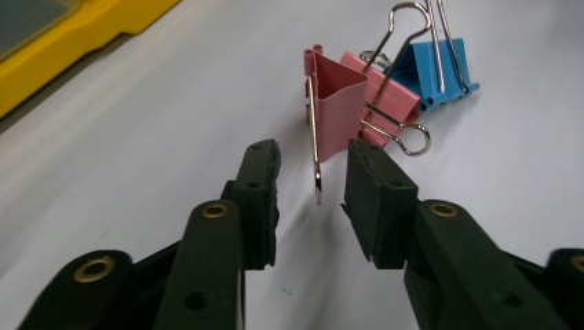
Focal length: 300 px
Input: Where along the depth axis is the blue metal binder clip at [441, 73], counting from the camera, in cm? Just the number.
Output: 12.8
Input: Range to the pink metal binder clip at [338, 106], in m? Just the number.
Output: 0.101
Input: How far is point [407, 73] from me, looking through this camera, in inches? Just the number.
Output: 5.2
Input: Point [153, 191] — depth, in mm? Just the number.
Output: 136
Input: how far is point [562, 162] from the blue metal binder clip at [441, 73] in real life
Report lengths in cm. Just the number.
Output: 6.5
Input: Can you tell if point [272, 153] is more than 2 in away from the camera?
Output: yes
